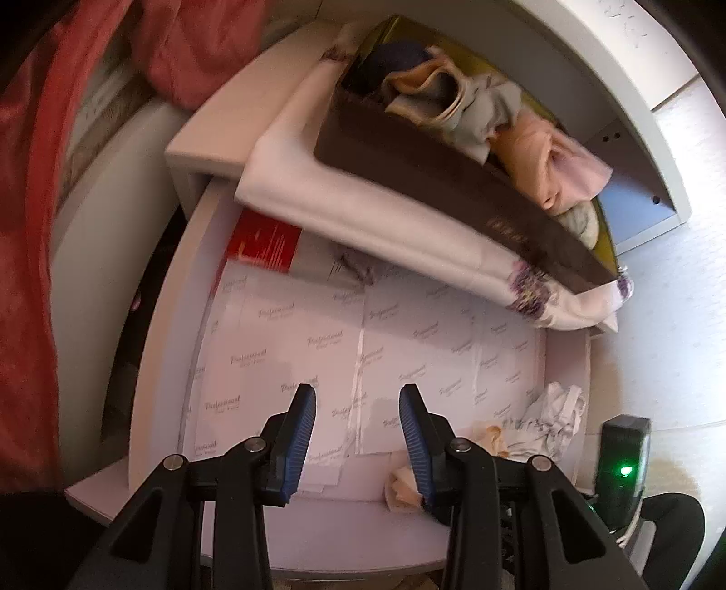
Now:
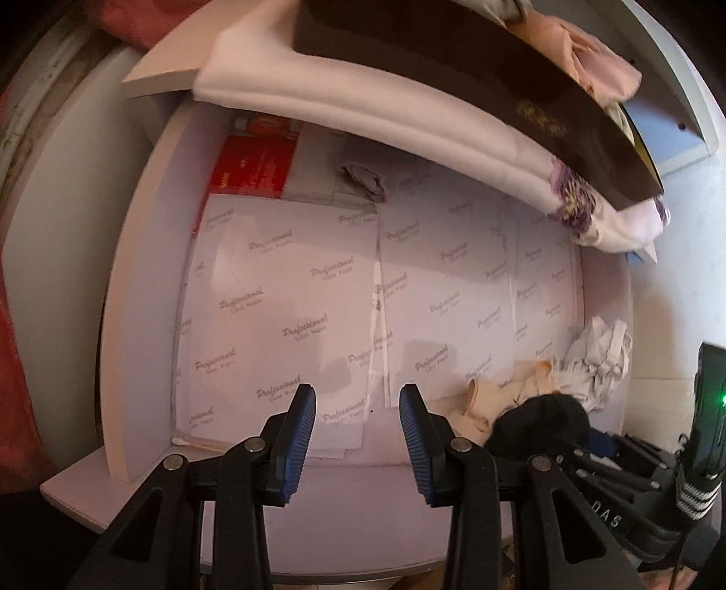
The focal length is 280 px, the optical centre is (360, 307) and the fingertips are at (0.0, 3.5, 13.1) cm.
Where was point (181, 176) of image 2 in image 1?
[209, 244]
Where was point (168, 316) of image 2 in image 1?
[184, 361]
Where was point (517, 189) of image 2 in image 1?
[479, 289]
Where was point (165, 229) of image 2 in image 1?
[192, 289]
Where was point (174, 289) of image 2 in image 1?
[192, 339]
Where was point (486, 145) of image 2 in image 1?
[455, 256]
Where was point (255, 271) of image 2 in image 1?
[262, 334]
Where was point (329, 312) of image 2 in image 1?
[320, 374]
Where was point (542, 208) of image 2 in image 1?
[500, 302]
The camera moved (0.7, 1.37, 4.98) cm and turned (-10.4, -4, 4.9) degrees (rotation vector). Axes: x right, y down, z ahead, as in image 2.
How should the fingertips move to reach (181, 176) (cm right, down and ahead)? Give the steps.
Same point in image 1: (209, 244)
Lens distortion: too large to triangulate
Depth ≈ 13.0 cm
Right of the camera ≈ -10.8 cm
Down from the camera ≈ -8.0 cm
From the fingertips = (right, down, depth) - fingertips = (-10.8, -8.0, 13.0) - (0.0, 3.5, 13.1) = (-10.8, -11.5, -0.1) cm
Between the fingers? no
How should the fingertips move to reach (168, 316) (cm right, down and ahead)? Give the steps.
Same point in image 1: (184, 361)
Lens distortion: too large to triangulate
Depth ≈ 15.4 cm
Right of the camera ≈ -12.8 cm
Down from the camera ≈ 0.6 cm
From the fingertips = (right, down, depth) - fingertips = (-12.8, 0.6, 15.4) - (0.0, 3.5, 13.1) = (-12.8, -2.9, 2.3) cm
Between the fingers? no
